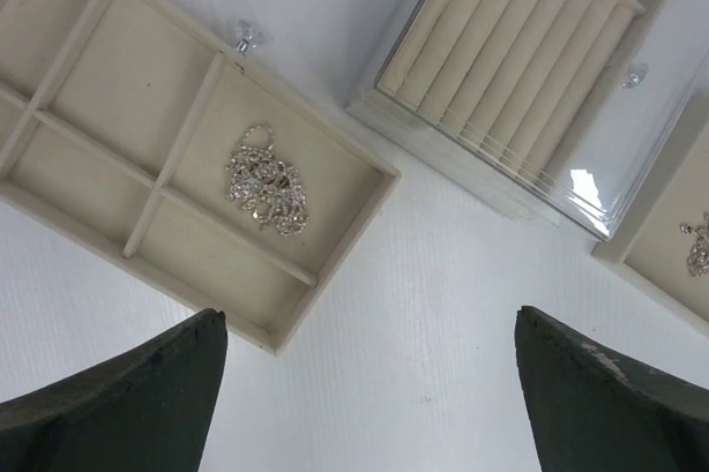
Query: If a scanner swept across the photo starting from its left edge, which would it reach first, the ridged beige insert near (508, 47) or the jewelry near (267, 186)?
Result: the jewelry
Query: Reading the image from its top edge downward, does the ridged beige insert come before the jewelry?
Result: yes
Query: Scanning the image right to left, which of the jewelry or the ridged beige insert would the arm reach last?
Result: the jewelry
